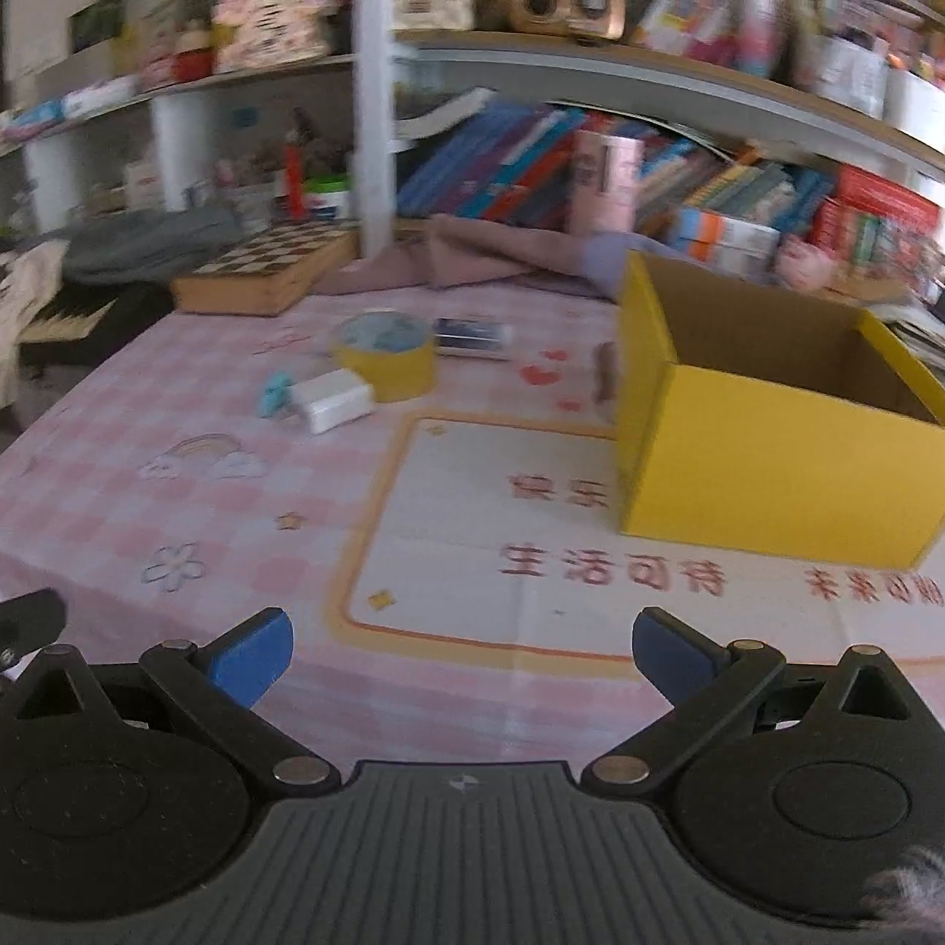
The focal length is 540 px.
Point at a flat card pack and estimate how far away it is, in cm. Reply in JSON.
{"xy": [472, 336], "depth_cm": 47.3}
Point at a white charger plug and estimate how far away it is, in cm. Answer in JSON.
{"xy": [331, 400], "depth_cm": 38.7}
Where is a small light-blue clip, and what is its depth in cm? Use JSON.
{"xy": [275, 392], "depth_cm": 41.6}
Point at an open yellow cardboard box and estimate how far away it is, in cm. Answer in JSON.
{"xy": [791, 466], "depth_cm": 26.7}
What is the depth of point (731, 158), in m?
0.61
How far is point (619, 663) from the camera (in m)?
0.26
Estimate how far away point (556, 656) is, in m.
0.26
